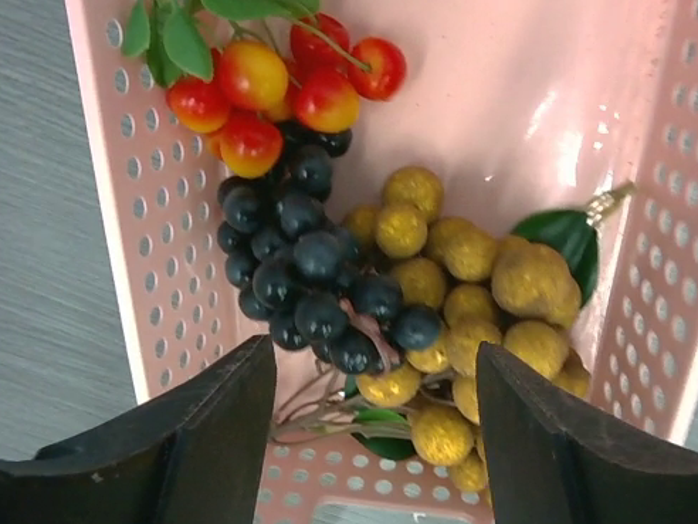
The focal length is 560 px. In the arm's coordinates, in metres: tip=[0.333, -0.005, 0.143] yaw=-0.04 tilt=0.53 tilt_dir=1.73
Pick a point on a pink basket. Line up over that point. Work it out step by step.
Pink basket: at (588, 67)
Going straight down, the gripper lands at: (394, 272)
Gap right in the image ≈ 0.073 m
Gap up in the image ≈ 0.073 m
Image right, in the arm's axes = (cos(yaw), sin(yaw)) = (cos(-0.04), sin(-0.04)) = (0.999, -0.040)
Image up, in the arm's axes = (-sin(yaw), cos(yaw)) = (0.040, 0.999)
Move = gap right × image right + gap up × image up = 0.073 × (0.999, -0.040) + 0.073 × (0.040, 0.999) = (0.076, 0.070) m
Goal = tip + move = (0.333, -0.005) + (0.076, 0.070) = (0.409, 0.065) m
Length of the move = √(0.076² + 0.070²) = 0.103 m
Lined up already (within 0.02 m)? 0.103 ≥ 0.02, so no
